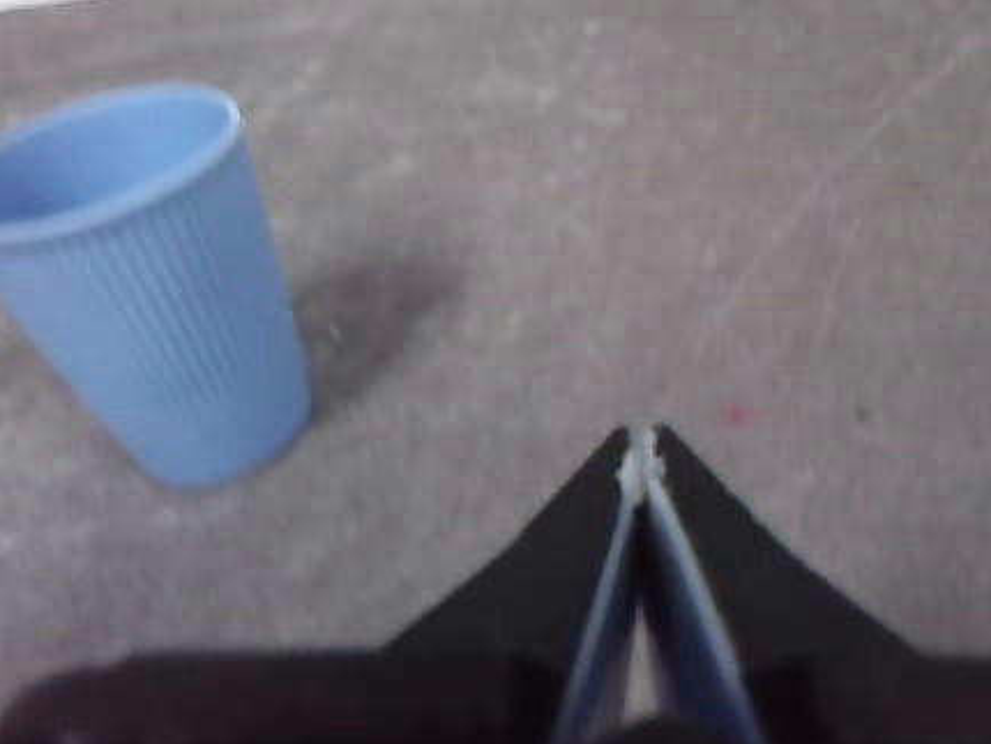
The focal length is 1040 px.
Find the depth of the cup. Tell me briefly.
About 25.7 cm.
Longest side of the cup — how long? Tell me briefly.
Around 11.8 cm, longest side.
